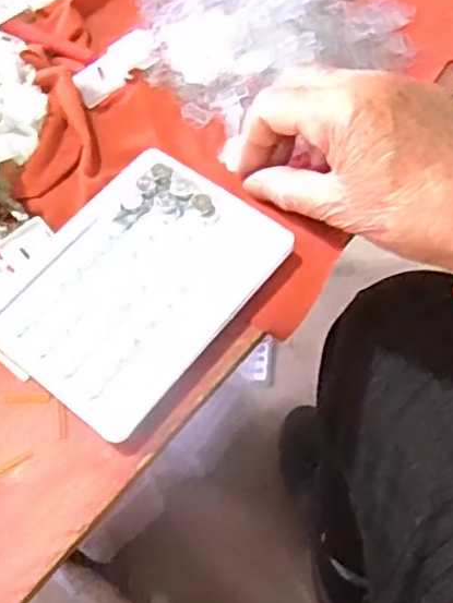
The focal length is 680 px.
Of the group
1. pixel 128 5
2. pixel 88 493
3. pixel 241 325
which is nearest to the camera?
pixel 88 493

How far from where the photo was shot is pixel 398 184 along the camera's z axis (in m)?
0.295

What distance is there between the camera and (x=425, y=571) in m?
0.384

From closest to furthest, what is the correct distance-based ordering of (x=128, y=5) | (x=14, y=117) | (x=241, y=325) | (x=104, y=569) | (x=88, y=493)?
(x=88, y=493) < (x=241, y=325) < (x=14, y=117) < (x=128, y=5) < (x=104, y=569)

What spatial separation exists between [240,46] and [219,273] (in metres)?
0.149

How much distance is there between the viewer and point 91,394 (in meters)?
0.299

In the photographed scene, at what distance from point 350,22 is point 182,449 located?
0.493 m

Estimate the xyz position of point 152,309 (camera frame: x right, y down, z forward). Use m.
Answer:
(-0.035, 0.004, 0.318)

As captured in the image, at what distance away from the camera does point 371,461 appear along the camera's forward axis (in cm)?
41.8

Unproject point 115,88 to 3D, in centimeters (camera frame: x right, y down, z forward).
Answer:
(-6.4, -12.1, 38.7)

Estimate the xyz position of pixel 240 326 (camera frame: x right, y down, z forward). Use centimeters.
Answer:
(0.7, 1.2, 32.4)

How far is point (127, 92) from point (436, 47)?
18.4 centimetres

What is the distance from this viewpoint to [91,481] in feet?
0.957

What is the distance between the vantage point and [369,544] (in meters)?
0.435

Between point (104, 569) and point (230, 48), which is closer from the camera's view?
point (230, 48)

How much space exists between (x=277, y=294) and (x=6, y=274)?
13.3 centimetres

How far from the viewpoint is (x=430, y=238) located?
0.964 ft

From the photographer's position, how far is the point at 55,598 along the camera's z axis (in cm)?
55.4

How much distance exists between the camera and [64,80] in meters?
0.373

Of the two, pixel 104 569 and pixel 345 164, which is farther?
pixel 104 569

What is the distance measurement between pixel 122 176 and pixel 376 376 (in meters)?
0.188

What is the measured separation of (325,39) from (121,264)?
181 millimetres
